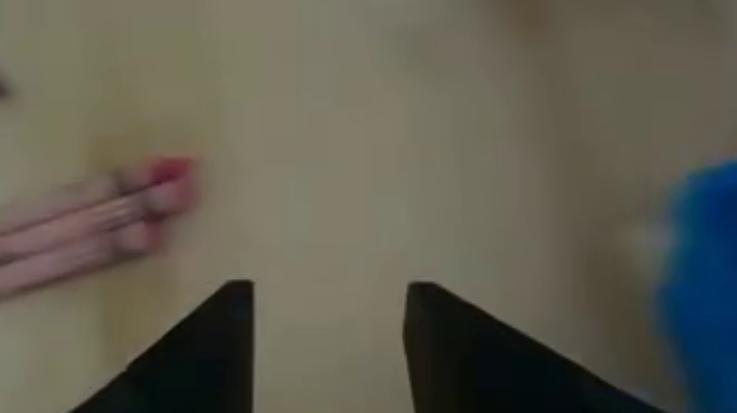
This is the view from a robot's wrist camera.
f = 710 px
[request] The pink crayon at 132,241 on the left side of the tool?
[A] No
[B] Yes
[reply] [B]
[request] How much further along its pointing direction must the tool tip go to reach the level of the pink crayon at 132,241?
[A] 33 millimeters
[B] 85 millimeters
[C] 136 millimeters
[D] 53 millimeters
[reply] [B]
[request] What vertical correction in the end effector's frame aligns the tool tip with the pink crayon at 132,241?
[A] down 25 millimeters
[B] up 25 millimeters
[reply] [A]
